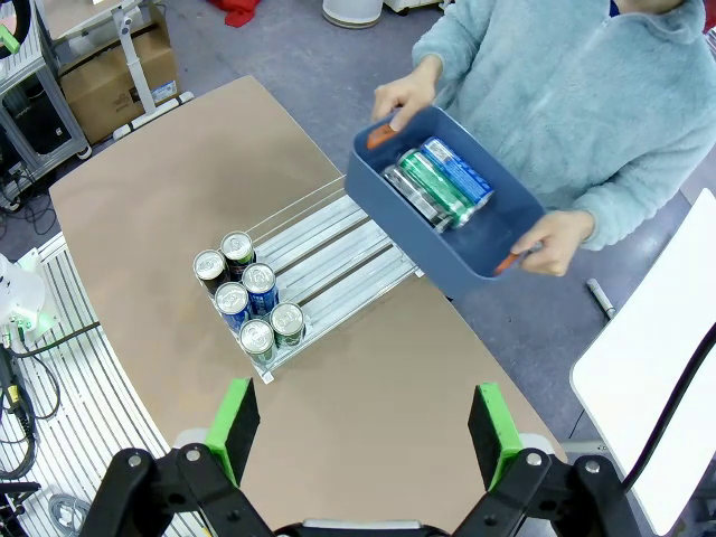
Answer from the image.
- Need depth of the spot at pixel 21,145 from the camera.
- 1.312 m
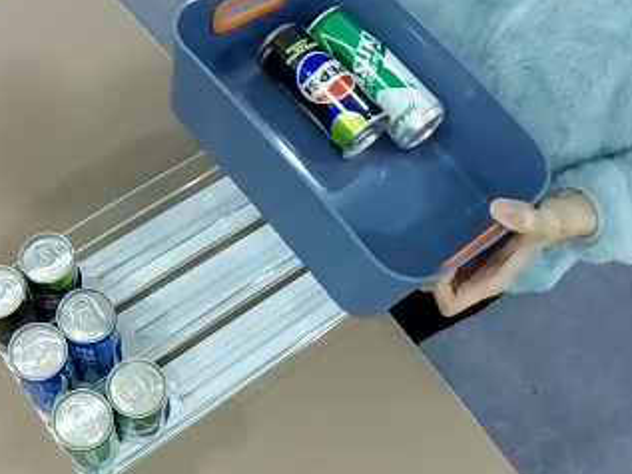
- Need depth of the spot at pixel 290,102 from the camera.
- 0.621 m
